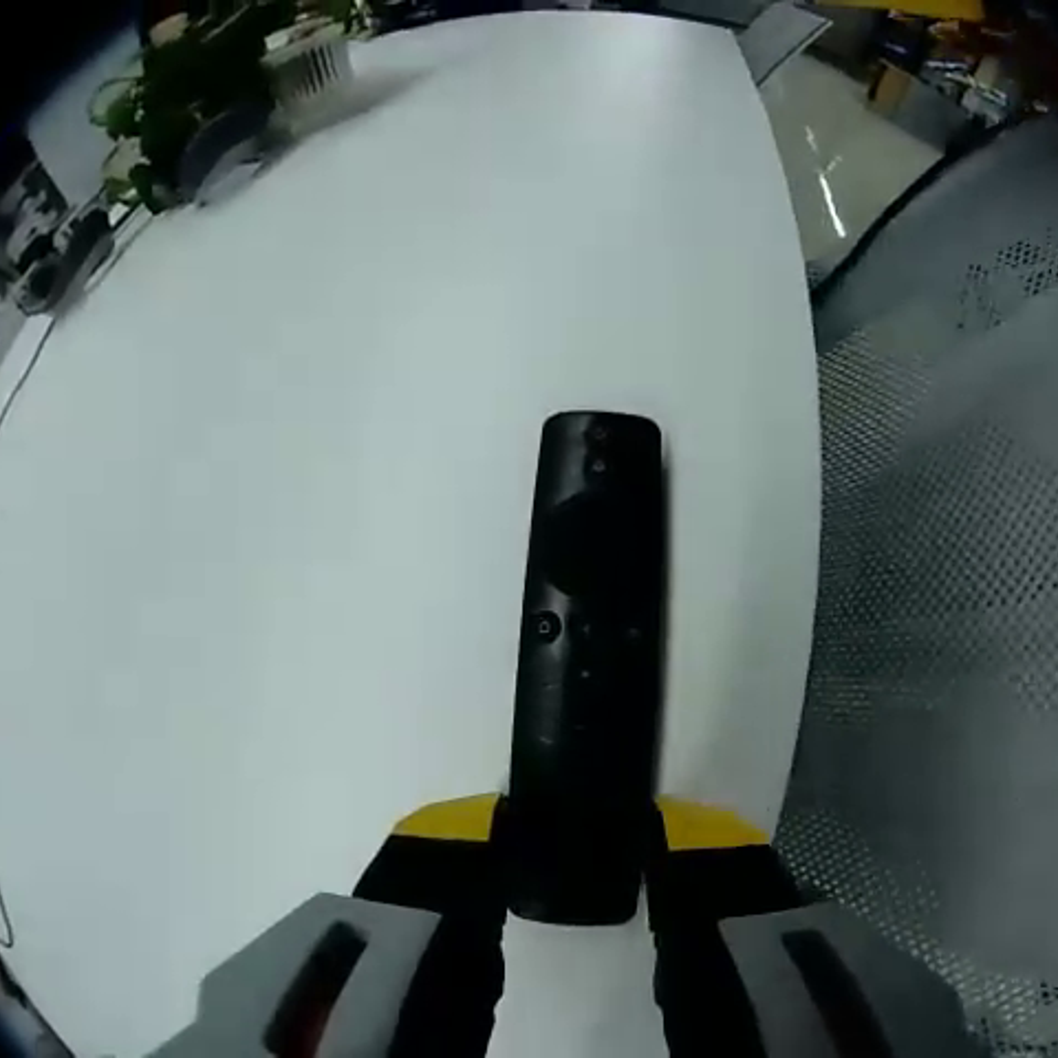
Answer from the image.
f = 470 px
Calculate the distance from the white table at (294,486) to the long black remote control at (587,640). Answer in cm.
12.3 cm.
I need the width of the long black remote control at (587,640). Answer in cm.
3.6 cm.
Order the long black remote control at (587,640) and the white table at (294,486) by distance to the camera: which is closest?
The long black remote control.
